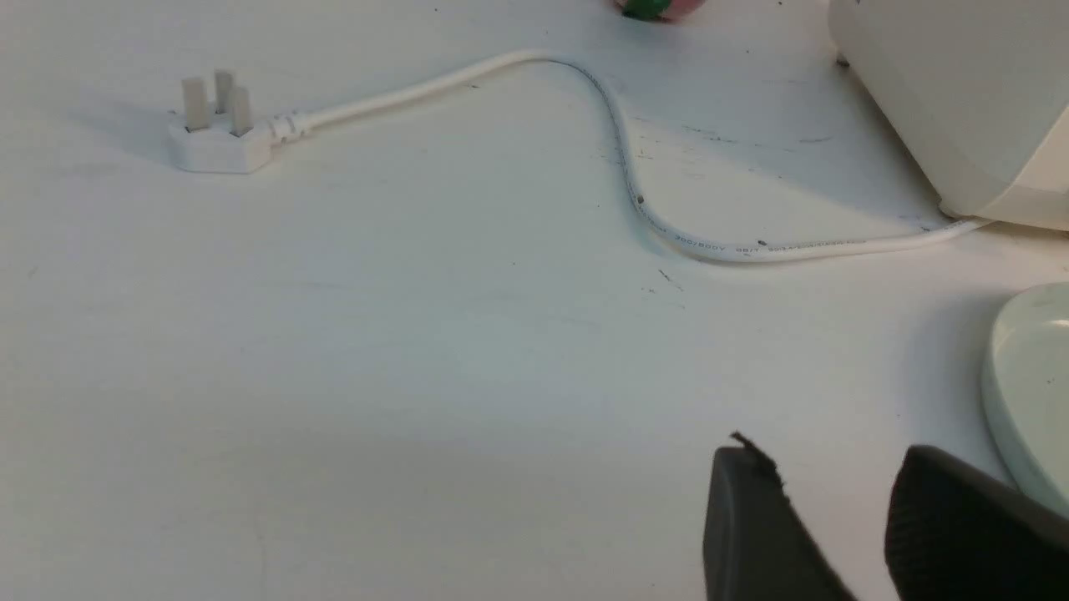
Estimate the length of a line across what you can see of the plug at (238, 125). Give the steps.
Physical span ≈ 3.3 cm
Opposite edges: (236, 173), (241, 86)
Span in the image = √((241 − 236)² + (173 − 86)²) = 87 px
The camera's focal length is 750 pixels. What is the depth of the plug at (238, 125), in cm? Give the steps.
Distance = focal length × physical span / span in the image = 750 × 3.3 / 87 = 28.4 cm
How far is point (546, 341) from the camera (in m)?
0.275
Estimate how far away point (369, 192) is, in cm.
30.6
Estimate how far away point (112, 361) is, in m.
0.222
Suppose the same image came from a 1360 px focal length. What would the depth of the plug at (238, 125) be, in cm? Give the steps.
Distance = focal length × physical span / span in the image = 1360 × 3.3 / 87 = 51.6 cm
